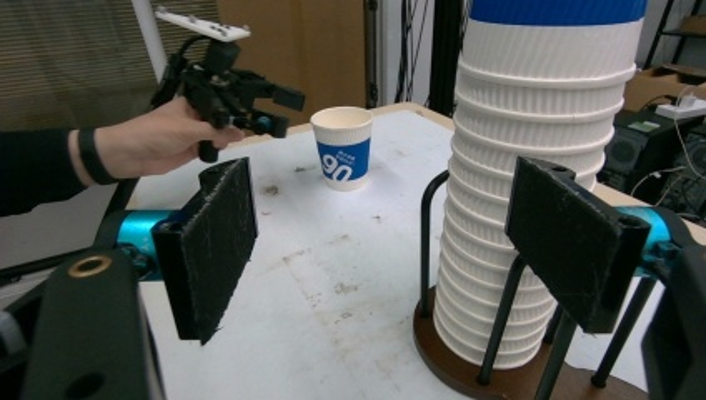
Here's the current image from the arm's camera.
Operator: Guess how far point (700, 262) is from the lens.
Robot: about 66 mm
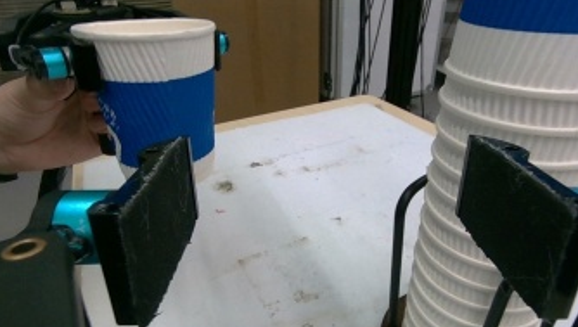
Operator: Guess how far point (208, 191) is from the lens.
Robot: about 474 mm
